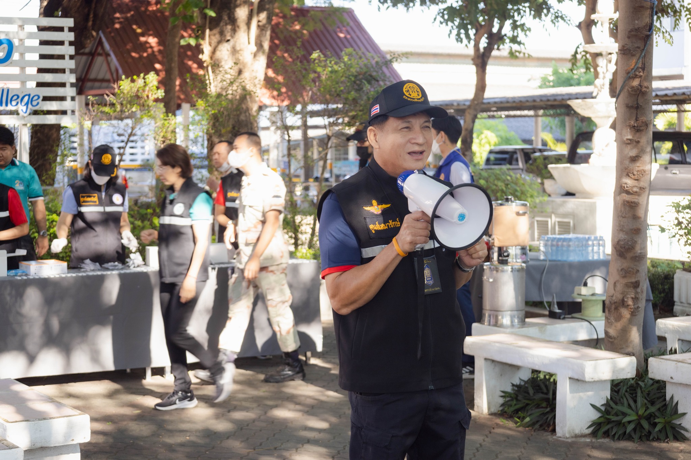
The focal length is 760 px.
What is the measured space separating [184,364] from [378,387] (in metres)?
3.29

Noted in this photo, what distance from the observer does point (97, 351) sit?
20.1ft

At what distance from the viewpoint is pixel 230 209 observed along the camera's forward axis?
24.6 ft

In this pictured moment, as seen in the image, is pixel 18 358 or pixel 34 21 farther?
pixel 34 21

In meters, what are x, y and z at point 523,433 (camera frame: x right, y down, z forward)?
(1.18, 1.35, 5.03)

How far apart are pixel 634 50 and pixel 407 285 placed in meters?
3.33

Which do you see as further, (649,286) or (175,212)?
(649,286)

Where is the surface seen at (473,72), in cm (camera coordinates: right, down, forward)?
(1023, -1259, 6041)

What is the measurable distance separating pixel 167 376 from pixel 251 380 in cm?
73

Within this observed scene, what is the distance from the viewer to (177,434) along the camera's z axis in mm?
5027

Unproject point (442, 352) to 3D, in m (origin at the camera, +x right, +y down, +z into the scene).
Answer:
(0.32, 0.41, 2.51)

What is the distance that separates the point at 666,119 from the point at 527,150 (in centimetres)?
997

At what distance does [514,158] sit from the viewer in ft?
88.4

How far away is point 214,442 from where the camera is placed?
16.0 ft

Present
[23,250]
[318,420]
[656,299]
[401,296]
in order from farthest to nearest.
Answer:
[656,299] → [23,250] → [318,420] → [401,296]

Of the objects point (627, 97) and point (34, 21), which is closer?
point (627, 97)

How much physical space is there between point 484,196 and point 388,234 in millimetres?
340

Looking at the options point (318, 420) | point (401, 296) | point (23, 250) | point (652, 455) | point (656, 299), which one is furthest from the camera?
point (656, 299)

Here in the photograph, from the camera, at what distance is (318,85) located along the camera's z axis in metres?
11.4

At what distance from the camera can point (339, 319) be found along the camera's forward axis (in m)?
2.57

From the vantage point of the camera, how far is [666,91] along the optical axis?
2191 centimetres

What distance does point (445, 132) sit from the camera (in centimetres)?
625

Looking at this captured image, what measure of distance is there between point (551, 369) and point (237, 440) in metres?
2.09
